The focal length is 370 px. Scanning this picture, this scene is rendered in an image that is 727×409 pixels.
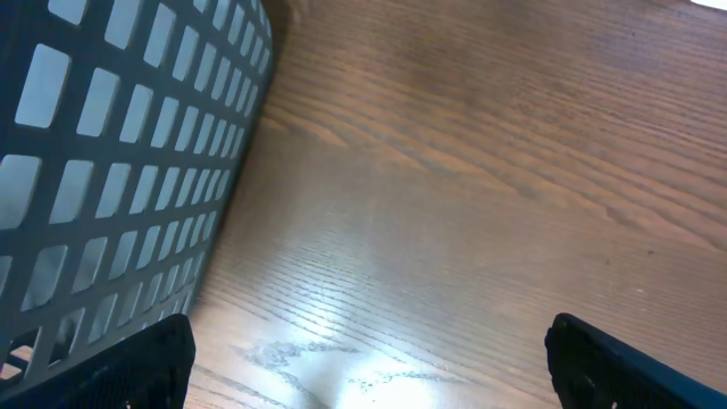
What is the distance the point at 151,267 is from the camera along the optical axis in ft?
0.753

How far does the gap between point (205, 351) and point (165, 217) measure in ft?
0.669

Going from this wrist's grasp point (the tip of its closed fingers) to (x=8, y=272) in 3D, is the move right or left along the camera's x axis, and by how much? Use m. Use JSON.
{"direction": "left", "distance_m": 0.126}

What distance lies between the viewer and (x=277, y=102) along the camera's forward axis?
1.158 ft

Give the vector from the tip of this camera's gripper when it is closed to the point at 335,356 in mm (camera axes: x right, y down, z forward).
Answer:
(-29, 113, 263)

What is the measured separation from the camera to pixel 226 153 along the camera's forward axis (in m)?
0.287

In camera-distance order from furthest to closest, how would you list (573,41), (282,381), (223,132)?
(282,381) → (573,41) → (223,132)

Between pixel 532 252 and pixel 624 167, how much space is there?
0.112 metres

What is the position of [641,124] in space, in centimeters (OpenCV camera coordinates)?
(24.7, -7.3, 32.7)

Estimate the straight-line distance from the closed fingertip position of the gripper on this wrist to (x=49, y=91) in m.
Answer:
0.131

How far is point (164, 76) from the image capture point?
17.8 cm

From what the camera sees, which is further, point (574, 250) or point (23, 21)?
point (574, 250)

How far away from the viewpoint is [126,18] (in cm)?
14.4

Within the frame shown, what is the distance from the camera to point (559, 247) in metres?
0.337

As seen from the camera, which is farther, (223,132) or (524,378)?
(524,378)

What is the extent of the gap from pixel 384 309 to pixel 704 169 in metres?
0.314

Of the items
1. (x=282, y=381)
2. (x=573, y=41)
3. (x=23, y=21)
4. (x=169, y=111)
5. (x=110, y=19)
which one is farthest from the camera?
(x=282, y=381)

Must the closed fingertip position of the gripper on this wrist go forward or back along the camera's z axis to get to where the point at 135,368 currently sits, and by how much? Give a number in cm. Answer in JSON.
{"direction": "back", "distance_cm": 1.8}

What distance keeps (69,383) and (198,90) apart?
181 millimetres

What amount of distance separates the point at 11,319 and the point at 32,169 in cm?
5.9

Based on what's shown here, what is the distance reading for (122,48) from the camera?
0.482 feet

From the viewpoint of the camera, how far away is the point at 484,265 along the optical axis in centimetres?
34.3

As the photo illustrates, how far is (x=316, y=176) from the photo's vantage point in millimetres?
353

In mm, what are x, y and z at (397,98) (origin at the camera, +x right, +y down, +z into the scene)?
(29, -100, 344)

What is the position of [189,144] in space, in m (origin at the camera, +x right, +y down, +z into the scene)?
(-0.107, -0.037, 0.223)

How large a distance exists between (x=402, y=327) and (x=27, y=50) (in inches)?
12.66

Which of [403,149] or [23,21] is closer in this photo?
[23,21]
